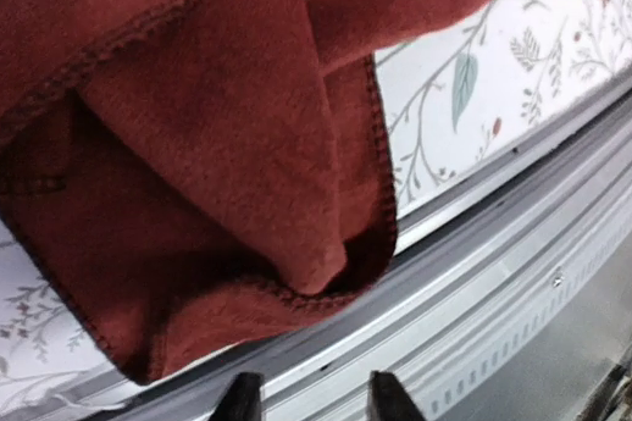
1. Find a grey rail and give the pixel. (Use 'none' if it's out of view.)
514,295
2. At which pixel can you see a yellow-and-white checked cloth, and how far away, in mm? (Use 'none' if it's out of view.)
none
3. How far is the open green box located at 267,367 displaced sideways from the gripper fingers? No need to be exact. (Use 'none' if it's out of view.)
none
